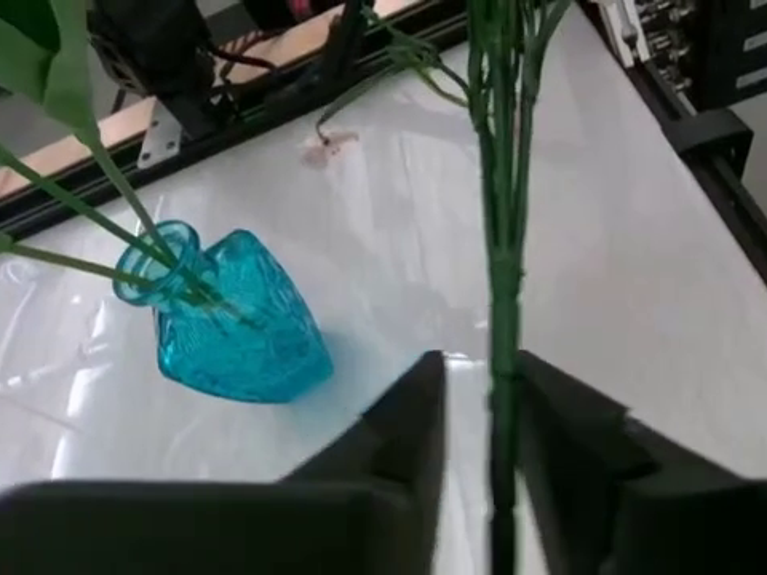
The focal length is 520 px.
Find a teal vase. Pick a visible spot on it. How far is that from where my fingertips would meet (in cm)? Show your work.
Where the fingertips would meet: pixel (475, 383), depth: about 11.0 cm
Teal vase: pixel (240, 342), depth: about 25.8 cm
Ahead = object depth - fingertip depth = 25.8 - 11.0 = 14.8 cm
Right of the fingertips: about -10.3 cm
Down from the fingertips: about 0.6 cm
Distance = sqrt(ahead^2 + right^2 + down^2) = sqrt(14.8^2 + (-10.3)^2 + 0.6^2) = 18.0 cm
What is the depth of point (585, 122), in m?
0.36
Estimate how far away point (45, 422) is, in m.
0.41
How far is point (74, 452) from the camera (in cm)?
37.6
